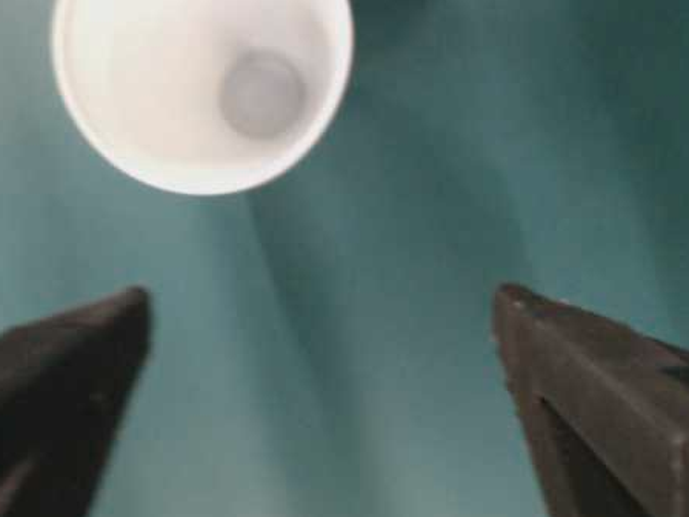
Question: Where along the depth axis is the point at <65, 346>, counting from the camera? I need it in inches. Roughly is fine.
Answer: 4 in.

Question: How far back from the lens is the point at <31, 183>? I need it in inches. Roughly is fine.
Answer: 13 in.

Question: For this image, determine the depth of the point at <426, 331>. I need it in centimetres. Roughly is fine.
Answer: 31 cm.

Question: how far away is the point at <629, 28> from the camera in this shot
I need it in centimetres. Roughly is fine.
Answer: 31 cm.

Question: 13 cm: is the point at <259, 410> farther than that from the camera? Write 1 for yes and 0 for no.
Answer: 1

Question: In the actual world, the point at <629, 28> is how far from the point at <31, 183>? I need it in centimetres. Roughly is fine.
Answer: 20 cm.

